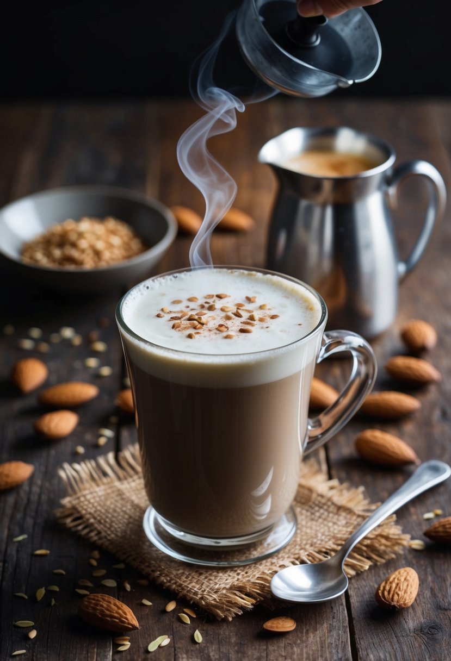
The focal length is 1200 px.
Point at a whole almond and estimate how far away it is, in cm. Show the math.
Pixel: (384, 449)
Endpoints: (355, 439), (419, 460)
Size in the image = sqrt((419 - 355)**2 + (460 - 439)**2) = 67 px
True size ~ 3.3 cm
Depth = focal length * true size / size in the image = 1200 * 3.3 / 67 = 59.1 cm
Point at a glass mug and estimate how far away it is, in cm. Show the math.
Pixel: (229, 404)
Endpoints: (216, 565), (240, 266)
Size in the image = sqrt((240 - 216)**2 + (565 - 266)**2) = 300 px
True size ~ 12.6 cm
Depth = focal length * true size / size in the image = 1200 * 12.6 / 300 = 50.4 cm
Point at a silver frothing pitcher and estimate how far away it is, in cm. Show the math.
Pixel: (345, 224)
Endpoints: (319, 129), (375, 335)
Size in the image = sqrt((375 - 319)**2 + (335 - 129)**2) = 213 px
True size ~ 11.8 cm
Depth = focal length * true size / size in the image = 1200 * 11.8 / 213 = 66.5 cm
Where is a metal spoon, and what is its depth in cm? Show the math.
Pixel: (333, 567)
Endpoints: (285, 600), (444, 462)
Size in the image = sqrt((444 - 285)**2 + (600 - 462)**2) = 211 px
True size ~ 8.9 cm
Depth = focal length * true size / size in the image = 1200 * 8.9 / 211 = 50.6 cm
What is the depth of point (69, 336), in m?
0.69
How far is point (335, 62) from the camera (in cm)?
54.6
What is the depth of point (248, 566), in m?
0.51
